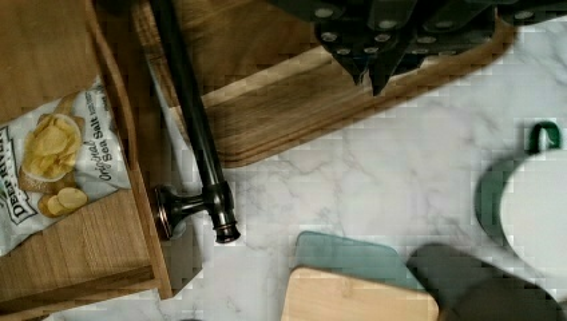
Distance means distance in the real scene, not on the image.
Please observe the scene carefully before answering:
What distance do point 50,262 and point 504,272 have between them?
442mm

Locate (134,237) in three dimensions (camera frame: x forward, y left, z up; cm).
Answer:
(44.7, 16.8, -8.8)

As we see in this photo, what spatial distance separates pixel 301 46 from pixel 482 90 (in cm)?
20.3

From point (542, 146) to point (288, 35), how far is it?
0.917 feet

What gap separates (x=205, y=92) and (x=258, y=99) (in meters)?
0.06

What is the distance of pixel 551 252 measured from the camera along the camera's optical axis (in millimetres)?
370

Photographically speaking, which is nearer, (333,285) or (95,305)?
(333,285)

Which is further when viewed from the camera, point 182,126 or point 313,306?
point 182,126

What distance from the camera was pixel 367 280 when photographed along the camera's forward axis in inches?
12.26

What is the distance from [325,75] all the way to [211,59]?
0.412ft

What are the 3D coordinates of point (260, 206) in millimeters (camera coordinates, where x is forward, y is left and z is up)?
(468, 34, -57)

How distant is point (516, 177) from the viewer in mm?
370

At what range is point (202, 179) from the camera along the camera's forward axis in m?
0.39

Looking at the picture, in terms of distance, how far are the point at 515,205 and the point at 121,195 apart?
0.39 metres

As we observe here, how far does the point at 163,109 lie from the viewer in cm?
46.0

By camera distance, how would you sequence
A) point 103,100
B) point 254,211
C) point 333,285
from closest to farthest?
point 333,285, point 103,100, point 254,211

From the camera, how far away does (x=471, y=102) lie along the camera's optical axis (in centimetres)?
45.3

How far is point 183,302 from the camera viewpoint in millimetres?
475

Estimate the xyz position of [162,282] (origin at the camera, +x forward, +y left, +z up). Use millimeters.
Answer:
(359, 110, -110)

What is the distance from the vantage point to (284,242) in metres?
0.47

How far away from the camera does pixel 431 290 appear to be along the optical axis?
1.115 feet

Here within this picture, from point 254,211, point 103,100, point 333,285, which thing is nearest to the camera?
point 333,285

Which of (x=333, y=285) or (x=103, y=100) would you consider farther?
(x=103, y=100)
